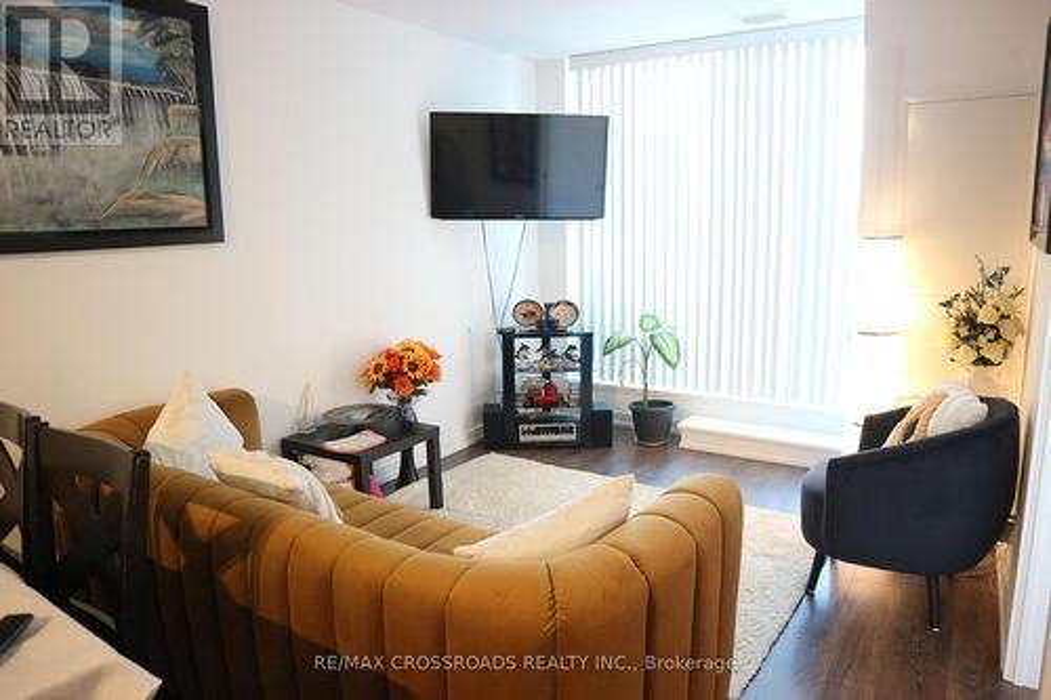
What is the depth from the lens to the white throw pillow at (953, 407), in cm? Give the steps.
Edges: (932, 415), (987, 415)
True size parallel to the image plane ≈ 20.0 cm
Apparent size = 987 − 932 = 55 px
Focal length ≈ 720 px
Depth = focal length × true size / apparent size = 720 × 20.0 / 55 = 261.8 cm
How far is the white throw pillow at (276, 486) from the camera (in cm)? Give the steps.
Edges: (209, 461), (336, 506)
True size parallel to the image plane ≈ 37.5 cm
Apparent size = √((336 − 209)² + (506 − 461)²) = 135 px
Depth = focal length × true size / apparent size = 720 × 37.5 / 135 = 200.0 cm
